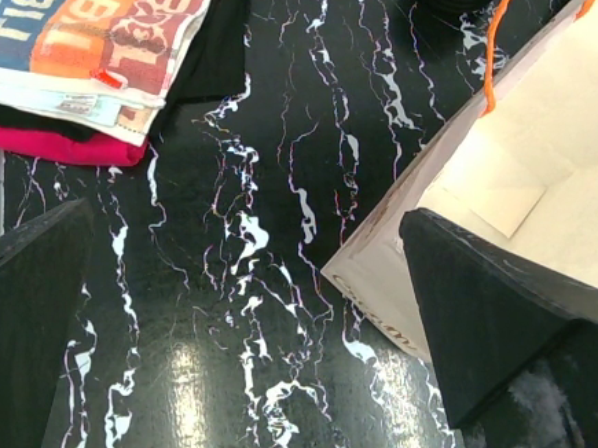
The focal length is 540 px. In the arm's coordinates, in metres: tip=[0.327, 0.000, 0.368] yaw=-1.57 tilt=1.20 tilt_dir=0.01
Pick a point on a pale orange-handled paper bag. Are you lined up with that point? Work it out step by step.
Pale orange-handled paper bag: pixel (573, 177)
Spot straight below the gripper: (258, 300)
Offset right in the image ≈ 0.269 m
Offset up in the image ≈ 0.098 m
Image right, in the arm's axes = (cos(yaw), sin(yaw)) = (cos(-1.57), sin(-1.57)) = (0.001, -1.000)
Image up, in the arm's axes = (-sin(yaw), cos(yaw)) = (1.000, 0.001)
Move = offset right × image right + offset up × image up = 0.269 × (0.001, -1.000) + 0.098 × (1.000, 0.001) = (0.098, -0.269) m
Target = tip + move = (0.327, 0.000) + (0.098, -0.269) = (0.425, -0.269) m
Length of the move = √(0.098² + (-0.269)²) = 0.286 m
Lined up (within 0.02 m)? 0.286 ≥ 0.02, so no
